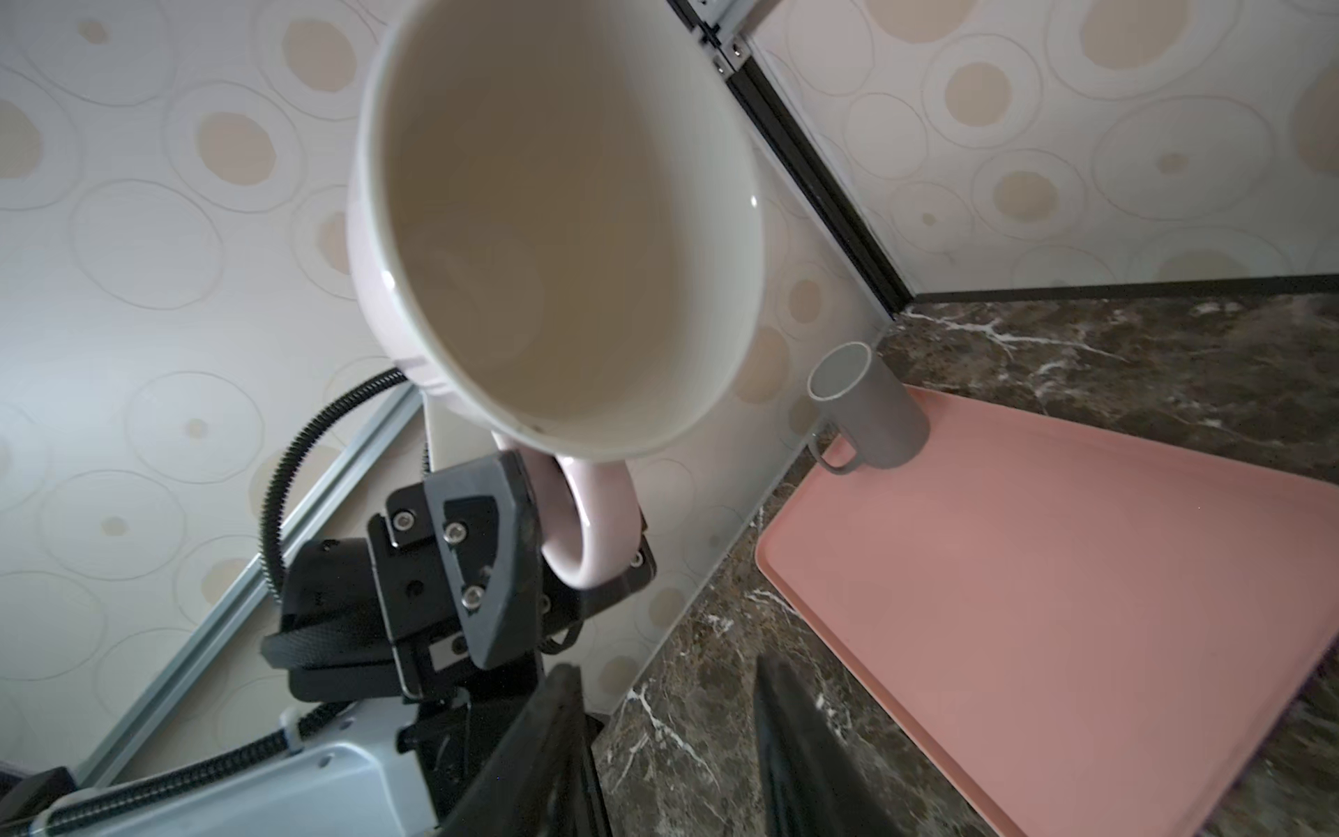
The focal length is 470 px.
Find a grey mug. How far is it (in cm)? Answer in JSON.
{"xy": [862, 399], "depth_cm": 46.2}
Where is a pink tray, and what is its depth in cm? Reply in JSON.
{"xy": [1071, 591], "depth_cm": 33.3}
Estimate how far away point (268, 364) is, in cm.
46.8
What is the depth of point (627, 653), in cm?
66.8
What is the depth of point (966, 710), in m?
0.34
